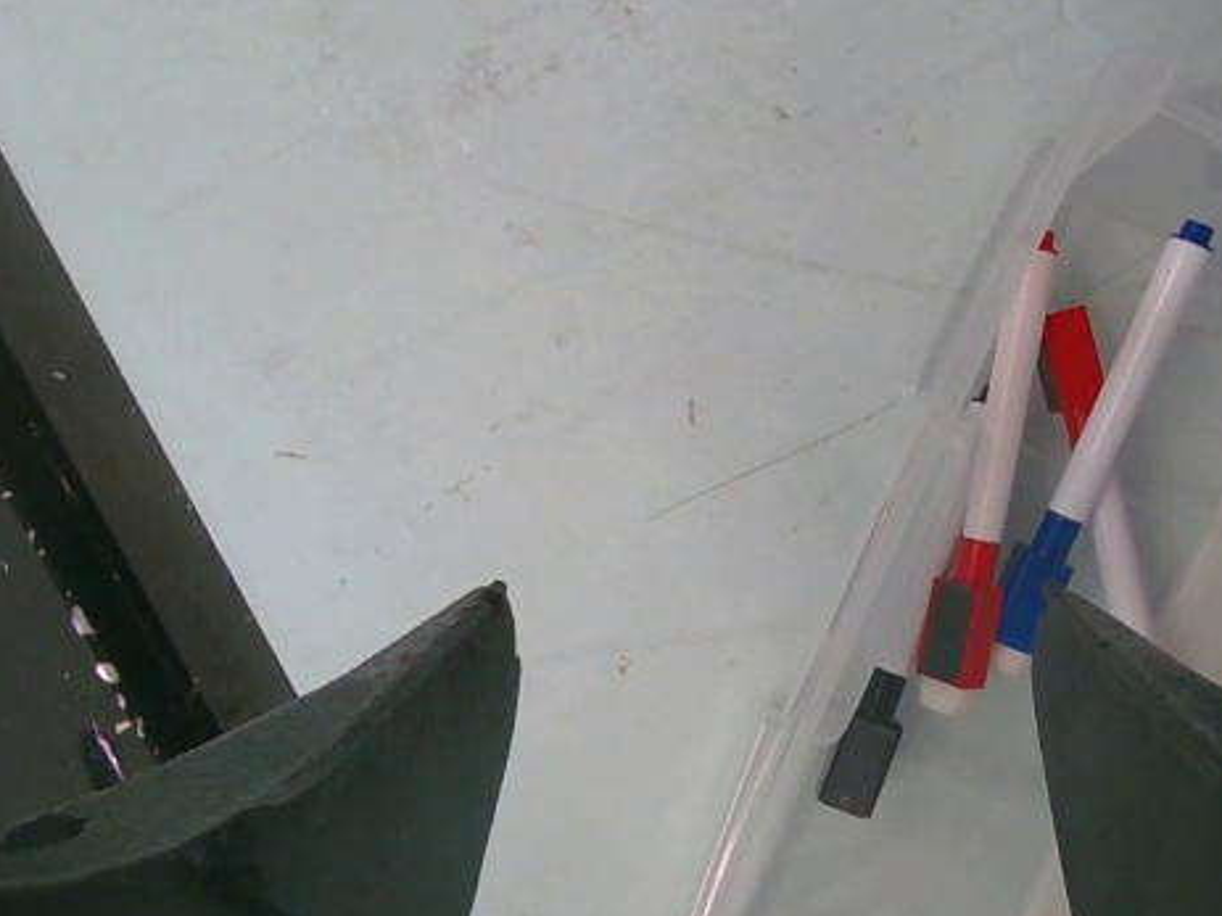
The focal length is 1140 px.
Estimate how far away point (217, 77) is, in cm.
26.5
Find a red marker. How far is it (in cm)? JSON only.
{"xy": [996, 468], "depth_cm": 26.1}
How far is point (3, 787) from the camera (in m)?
0.259
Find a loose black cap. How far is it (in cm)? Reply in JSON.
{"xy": [864, 761], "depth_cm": 26.1}
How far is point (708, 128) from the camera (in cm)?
27.5
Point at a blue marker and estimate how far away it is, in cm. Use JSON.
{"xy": [1107, 413], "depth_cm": 25.7}
